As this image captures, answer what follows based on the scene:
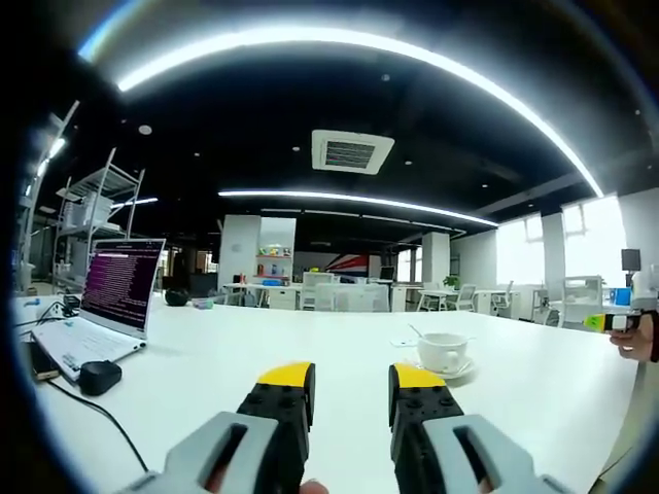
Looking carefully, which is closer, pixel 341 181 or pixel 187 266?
pixel 341 181

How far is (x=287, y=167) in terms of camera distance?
3047 mm

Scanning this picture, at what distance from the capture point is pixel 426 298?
4.69 meters

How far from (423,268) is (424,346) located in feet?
20.59

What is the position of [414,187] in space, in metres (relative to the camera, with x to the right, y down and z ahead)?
(1.226, -1.429, 3.607)

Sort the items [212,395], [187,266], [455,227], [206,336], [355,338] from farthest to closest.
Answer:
1. [455,227]
2. [187,266]
3. [355,338]
4. [206,336]
5. [212,395]

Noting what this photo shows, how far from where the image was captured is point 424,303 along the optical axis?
15.542ft

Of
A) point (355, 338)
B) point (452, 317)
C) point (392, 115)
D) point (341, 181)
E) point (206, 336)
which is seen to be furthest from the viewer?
point (341, 181)

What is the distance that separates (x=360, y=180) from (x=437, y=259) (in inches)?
148.08

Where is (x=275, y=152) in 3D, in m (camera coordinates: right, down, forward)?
(-0.987, -1.592, 2.616)

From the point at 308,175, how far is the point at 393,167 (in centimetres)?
138.7

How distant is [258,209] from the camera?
5.05m

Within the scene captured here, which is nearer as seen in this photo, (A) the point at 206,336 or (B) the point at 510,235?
(A) the point at 206,336

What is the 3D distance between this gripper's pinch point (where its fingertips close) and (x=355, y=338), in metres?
0.55

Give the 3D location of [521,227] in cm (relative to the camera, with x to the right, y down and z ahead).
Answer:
(445.0, -99.8, 414.5)

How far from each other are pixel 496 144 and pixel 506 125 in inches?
16.22

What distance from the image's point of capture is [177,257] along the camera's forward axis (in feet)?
14.04

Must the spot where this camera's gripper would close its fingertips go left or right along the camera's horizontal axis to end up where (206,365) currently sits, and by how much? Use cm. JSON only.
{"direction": "left", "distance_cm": 26.6}

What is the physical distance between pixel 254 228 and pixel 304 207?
1422mm

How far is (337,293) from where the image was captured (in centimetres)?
127.7

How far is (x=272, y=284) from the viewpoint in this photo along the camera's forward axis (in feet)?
12.09

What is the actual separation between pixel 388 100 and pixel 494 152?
1686mm

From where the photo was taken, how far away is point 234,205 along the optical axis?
15.003ft

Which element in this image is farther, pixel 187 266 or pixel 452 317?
pixel 187 266

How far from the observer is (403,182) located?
11.393 feet

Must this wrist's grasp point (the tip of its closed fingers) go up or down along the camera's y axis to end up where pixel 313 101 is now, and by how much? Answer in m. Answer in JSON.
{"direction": "up", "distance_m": 1.728}

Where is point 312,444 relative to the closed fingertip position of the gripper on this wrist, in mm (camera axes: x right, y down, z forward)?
(-34, 142, 53)
